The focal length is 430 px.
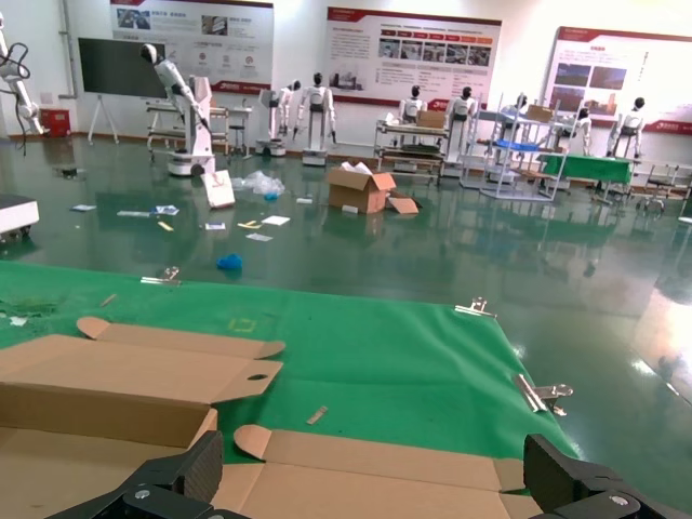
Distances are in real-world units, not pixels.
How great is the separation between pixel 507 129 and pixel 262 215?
4510 millimetres

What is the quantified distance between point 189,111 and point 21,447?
5588 millimetres

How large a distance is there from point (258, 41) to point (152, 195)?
4.060 meters

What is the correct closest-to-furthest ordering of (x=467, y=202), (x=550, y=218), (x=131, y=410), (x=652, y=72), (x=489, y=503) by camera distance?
(x=489, y=503) → (x=131, y=410) → (x=550, y=218) → (x=467, y=202) → (x=652, y=72)

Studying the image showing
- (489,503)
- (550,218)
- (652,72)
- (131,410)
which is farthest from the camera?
(652,72)

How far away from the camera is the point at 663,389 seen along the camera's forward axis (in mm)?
2066

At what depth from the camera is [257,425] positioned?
0.463m

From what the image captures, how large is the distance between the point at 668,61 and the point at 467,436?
8051 mm

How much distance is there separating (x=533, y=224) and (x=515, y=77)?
3.028 meters

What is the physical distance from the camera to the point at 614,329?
2.655m

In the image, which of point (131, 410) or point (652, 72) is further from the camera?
point (652, 72)

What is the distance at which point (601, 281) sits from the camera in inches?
135.75

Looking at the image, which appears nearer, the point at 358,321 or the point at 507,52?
the point at 358,321

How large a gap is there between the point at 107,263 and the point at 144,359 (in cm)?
251.0

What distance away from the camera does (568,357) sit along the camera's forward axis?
226.9 centimetres

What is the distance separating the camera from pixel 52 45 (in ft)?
21.160

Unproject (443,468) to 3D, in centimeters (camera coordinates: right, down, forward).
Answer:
(9.7, 21.0, 42.8)

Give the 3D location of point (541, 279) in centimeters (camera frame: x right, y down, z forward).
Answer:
(153.5, 13.6, 336.1)

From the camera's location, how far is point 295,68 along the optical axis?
7111mm

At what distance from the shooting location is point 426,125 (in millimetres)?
7040

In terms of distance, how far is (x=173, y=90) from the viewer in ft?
17.027

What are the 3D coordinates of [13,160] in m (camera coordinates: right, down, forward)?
(-4.193, -1.276, 5.244)

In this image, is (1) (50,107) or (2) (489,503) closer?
(2) (489,503)
